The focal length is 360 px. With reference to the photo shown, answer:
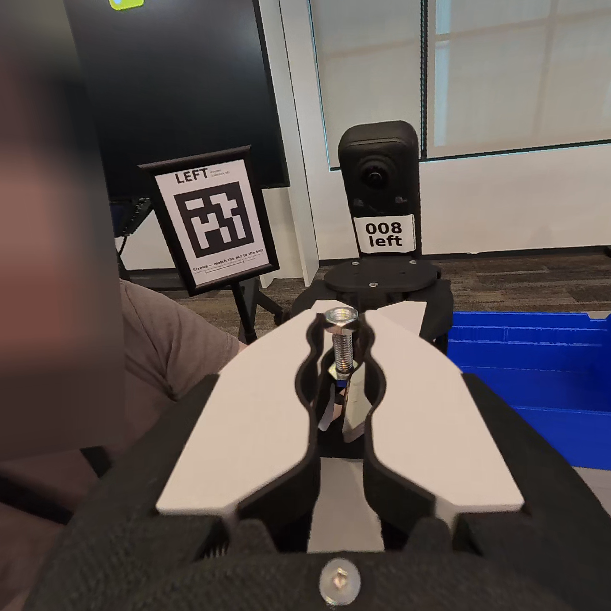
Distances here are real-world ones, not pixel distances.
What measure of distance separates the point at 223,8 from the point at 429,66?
67.75 inches

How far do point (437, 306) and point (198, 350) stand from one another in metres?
0.353

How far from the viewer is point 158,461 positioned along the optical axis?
0.241ft

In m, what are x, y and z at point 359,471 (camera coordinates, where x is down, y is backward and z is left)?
(0.217, -0.440, -0.072)

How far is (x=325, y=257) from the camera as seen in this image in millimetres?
3116

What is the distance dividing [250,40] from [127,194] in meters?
0.780

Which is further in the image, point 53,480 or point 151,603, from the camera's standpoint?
point 53,480

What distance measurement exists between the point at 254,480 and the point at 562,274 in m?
2.880

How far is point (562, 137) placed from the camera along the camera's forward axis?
2.354 meters

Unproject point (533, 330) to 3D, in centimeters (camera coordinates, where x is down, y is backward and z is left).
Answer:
(4.1, -51.4, -35.6)

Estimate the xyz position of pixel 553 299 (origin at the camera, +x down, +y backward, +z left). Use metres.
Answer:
(-0.028, -2.049, -1.539)

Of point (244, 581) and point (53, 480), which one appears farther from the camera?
point (53, 480)

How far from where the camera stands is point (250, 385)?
0.093 m

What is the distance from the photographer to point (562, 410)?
1.113 feet

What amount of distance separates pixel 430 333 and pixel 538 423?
0.299 meters

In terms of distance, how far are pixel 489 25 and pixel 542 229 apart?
53.86 inches

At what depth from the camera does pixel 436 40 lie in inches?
92.06

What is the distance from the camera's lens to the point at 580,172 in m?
2.363

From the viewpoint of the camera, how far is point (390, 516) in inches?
2.72

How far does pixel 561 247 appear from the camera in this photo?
2.593 m
